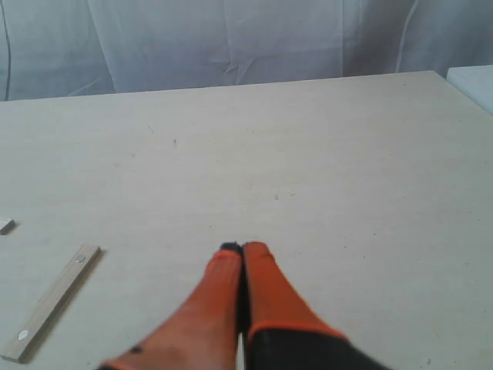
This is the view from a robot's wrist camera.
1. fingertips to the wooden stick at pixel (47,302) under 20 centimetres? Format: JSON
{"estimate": false}
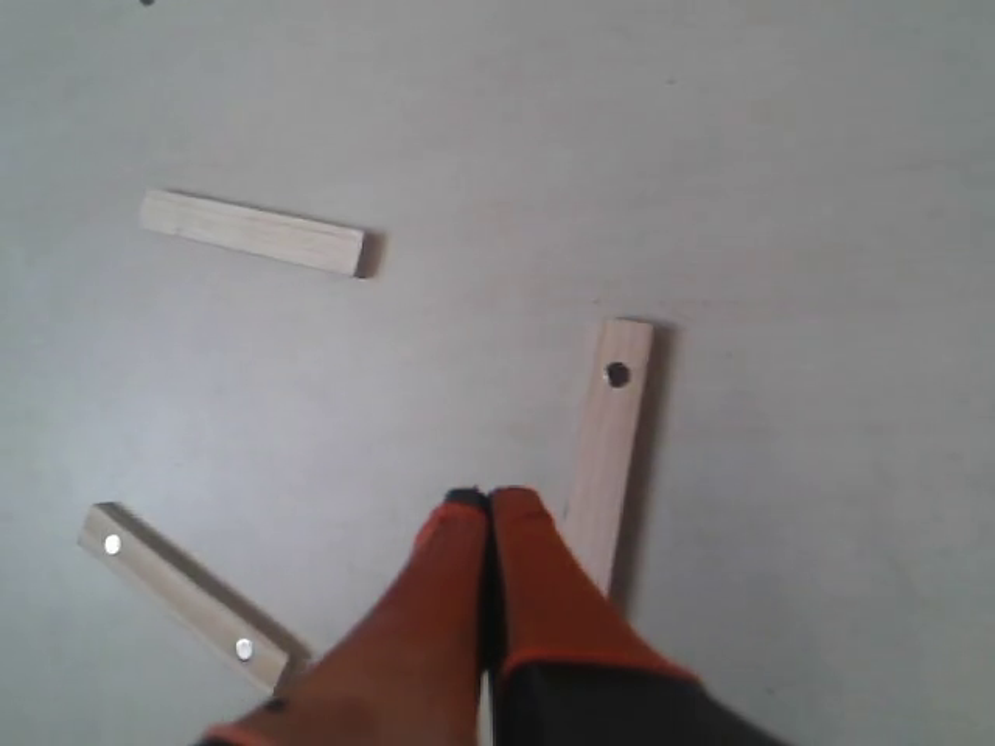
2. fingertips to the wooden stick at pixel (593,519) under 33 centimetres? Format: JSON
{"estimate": true}
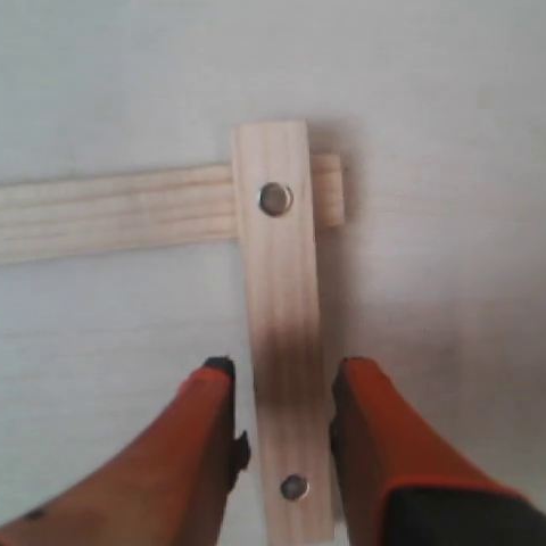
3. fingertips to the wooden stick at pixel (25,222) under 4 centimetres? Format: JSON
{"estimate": false}
